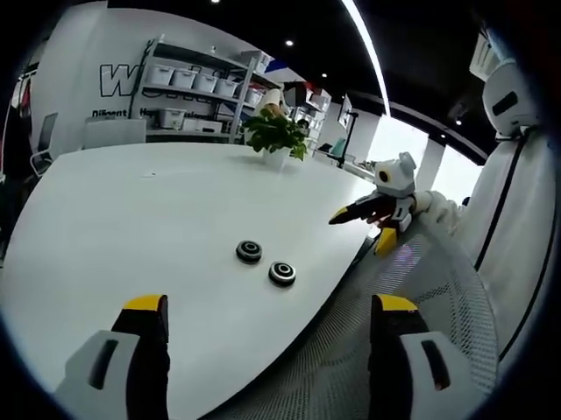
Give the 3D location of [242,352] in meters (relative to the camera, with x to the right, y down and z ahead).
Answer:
(-0.038, 0.154, 0.161)

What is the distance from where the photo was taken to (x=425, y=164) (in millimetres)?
3926

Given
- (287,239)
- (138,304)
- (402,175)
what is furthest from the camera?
(287,239)

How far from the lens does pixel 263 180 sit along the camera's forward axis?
73.1cm

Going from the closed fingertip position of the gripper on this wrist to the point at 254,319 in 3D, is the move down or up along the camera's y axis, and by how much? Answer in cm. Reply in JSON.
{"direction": "down", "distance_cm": 7.6}

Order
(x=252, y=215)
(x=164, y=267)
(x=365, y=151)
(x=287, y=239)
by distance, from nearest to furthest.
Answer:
(x=164, y=267)
(x=287, y=239)
(x=252, y=215)
(x=365, y=151)

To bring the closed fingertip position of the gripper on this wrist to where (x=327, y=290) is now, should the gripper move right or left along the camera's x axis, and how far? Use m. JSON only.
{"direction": "right", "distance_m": 0.082}

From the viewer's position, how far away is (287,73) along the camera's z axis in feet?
10.838

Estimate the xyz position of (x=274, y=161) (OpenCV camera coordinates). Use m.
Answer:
(-0.009, -0.284, 0.980)

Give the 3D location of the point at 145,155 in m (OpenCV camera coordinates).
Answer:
(-0.618, -0.278, 0.689)

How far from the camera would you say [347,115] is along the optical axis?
201.6 centimetres

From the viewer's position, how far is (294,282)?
286mm

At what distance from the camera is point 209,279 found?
24.5cm

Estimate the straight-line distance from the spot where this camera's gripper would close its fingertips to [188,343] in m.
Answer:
0.135

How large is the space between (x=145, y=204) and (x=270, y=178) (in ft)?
1.741

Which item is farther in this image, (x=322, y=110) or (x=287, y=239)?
(x=322, y=110)

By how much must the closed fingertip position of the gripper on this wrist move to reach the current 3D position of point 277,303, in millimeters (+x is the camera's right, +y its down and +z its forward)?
(-2, 68, 125)

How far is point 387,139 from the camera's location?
443.4 centimetres

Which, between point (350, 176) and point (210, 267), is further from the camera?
point (350, 176)

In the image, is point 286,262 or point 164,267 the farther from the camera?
point 286,262

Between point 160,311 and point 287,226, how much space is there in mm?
385

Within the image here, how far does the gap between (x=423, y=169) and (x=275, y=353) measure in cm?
589.0

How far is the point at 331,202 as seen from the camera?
28.03 inches

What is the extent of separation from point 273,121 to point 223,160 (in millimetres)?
341

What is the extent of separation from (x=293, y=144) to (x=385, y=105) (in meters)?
4.899

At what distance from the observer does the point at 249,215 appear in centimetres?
44.6

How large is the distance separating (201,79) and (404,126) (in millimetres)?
5334
